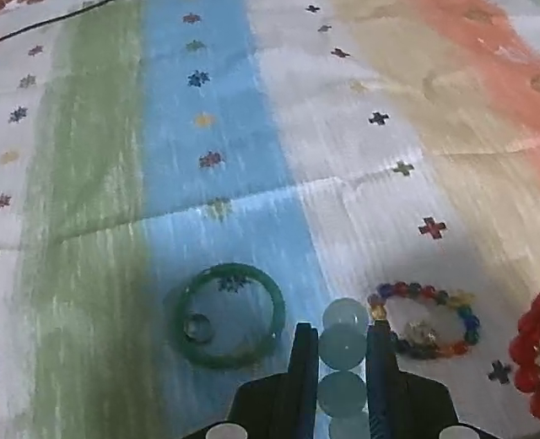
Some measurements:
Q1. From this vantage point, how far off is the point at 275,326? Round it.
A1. about 32 centimeters

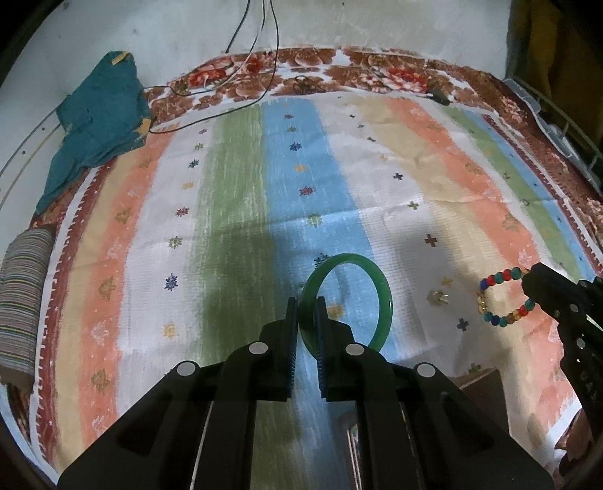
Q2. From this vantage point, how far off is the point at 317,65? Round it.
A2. about 58 centimeters

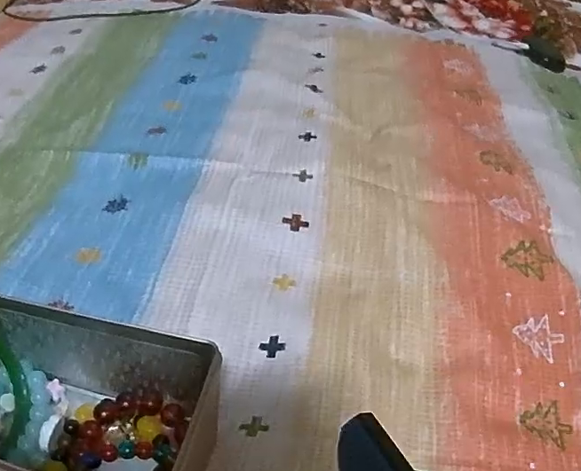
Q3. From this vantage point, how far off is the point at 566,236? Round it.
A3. about 44 centimeters

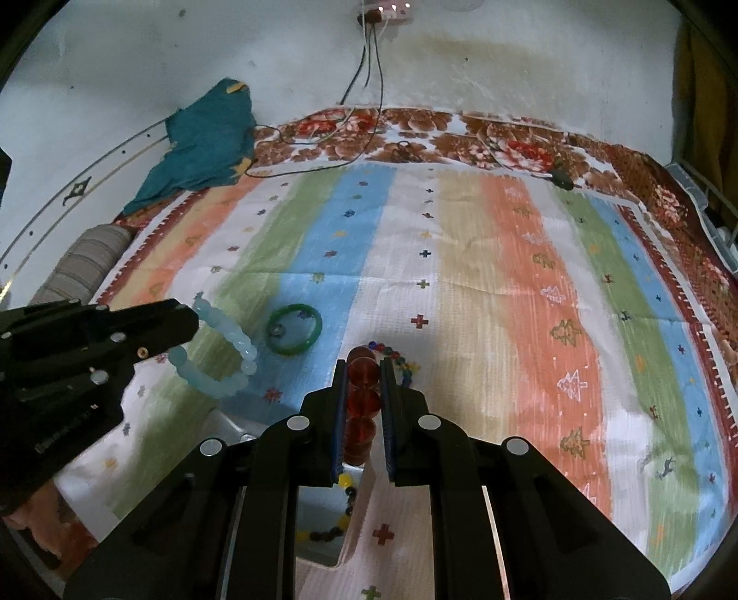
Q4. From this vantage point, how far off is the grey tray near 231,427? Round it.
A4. about 21 centimeters

